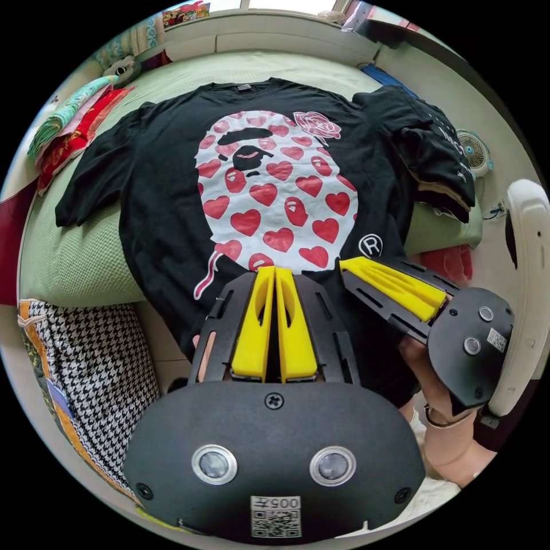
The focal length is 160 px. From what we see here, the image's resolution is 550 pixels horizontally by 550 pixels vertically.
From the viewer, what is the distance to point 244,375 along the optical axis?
2.45 inches

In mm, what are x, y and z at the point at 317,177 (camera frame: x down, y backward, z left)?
(-169, -230, -65)

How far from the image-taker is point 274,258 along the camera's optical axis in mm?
209

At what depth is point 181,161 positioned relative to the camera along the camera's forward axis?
21.0 centimetres

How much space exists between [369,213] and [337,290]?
154 millimetres

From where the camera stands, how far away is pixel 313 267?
21.0 centimetres

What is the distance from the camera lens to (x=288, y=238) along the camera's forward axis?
0.221 metres

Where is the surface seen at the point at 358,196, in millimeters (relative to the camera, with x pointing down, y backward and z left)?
(-144, -236, -139)

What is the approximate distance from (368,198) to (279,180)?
0.519ft

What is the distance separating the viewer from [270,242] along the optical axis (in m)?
0.217

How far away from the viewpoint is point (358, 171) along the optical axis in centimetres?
24.2

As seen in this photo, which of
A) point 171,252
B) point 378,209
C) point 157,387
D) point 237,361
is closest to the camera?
point 237,361

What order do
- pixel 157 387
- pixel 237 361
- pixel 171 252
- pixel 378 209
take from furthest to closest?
pixel 157 387 > pixel 378 209 > pixel 171 252 > pixel 237 361

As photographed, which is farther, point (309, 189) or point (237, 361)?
point (309, 189)

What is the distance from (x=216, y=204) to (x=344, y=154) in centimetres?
26.0

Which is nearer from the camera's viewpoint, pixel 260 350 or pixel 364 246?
pixel 260 350

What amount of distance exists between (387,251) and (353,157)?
19.9 centimetres

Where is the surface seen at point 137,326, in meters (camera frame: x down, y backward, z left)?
(0.206, -0.539, 0.623)

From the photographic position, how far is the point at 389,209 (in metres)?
0.247

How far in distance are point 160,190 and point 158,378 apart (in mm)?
839

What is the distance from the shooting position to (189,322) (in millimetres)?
186

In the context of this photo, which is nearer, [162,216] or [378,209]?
[162,216]

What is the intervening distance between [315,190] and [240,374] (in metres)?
0.258
